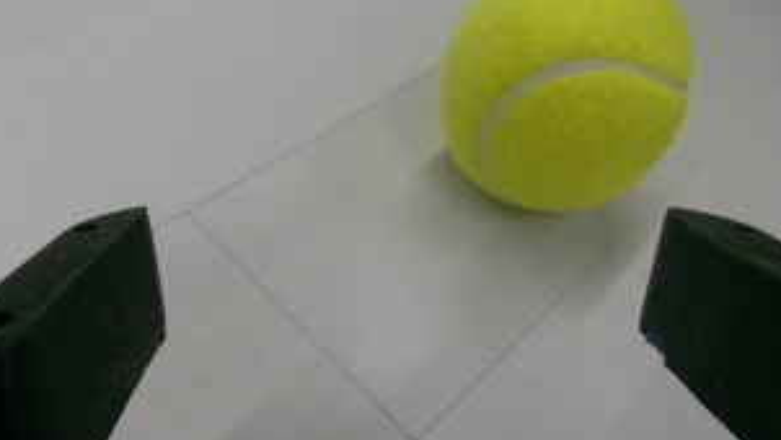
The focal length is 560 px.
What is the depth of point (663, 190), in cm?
18.6
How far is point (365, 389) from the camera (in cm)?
13.6
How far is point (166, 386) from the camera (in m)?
0.132
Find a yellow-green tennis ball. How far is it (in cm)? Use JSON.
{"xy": [567, 60], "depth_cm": 12.6}
